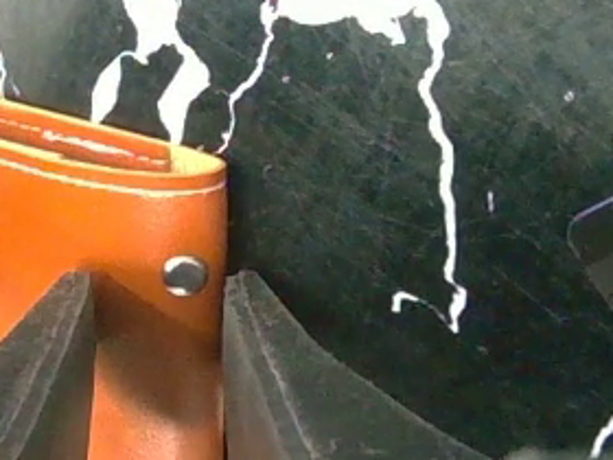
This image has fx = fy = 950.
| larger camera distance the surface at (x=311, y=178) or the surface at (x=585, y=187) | surface at (x=311, y=178) |
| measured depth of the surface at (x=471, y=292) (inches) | 5.2 |
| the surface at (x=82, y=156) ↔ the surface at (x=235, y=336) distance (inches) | 2.0 |
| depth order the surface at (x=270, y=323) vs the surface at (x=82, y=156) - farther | surface at (x=82, y=156) |
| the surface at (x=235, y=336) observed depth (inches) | 4.8 |
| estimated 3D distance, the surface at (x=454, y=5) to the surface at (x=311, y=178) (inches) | 1.3 |
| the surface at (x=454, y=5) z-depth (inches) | 4.7 |
